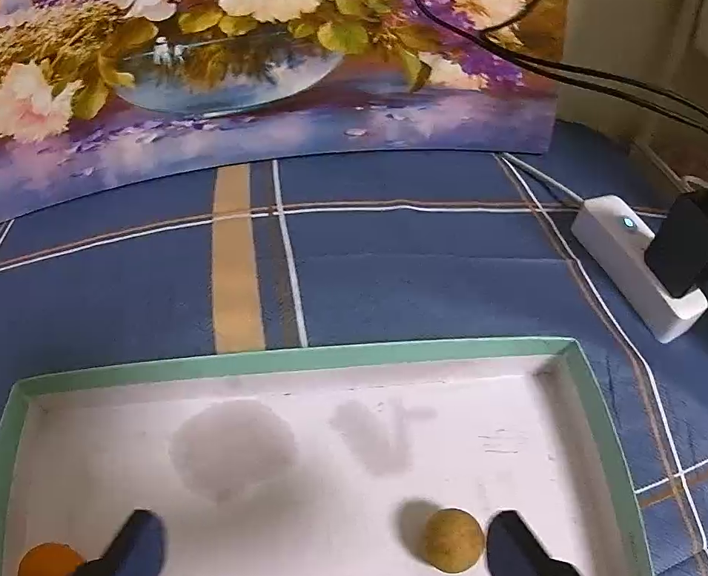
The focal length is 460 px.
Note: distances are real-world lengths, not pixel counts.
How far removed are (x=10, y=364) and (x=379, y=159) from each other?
0.30 metres

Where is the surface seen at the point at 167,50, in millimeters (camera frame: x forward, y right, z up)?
(283, -128, 182)

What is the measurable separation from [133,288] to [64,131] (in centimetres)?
16.4

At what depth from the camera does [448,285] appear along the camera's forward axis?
267 mm

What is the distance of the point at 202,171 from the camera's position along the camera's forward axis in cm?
34.5

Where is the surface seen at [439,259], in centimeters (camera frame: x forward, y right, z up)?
(28.3, 5.3, 1.9)

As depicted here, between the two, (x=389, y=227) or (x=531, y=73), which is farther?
(x=531, y=73)

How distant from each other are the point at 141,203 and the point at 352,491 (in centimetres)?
25.9

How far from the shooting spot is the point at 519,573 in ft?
0.26

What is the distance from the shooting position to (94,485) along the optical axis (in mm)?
173

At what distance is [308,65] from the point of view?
316 mm

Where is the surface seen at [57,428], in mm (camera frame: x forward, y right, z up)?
(191, -154, -65)

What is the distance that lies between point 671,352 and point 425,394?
7.34 inches

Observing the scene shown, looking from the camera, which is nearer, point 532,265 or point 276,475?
point 276,475

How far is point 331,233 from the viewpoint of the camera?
11.41 inches

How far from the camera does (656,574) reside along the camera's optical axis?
6.20 inches

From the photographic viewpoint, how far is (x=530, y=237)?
1.020 feet

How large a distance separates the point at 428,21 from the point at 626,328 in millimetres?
263

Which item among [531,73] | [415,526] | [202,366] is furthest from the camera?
[531,73]

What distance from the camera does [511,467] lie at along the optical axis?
195 millimetres

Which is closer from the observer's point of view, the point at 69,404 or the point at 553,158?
the point at 69,404

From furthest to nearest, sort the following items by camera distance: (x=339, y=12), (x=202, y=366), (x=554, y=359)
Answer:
(x=339, y=12) → (x=554, y=359) → (x=202, y=366)

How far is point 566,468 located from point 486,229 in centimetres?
17.2
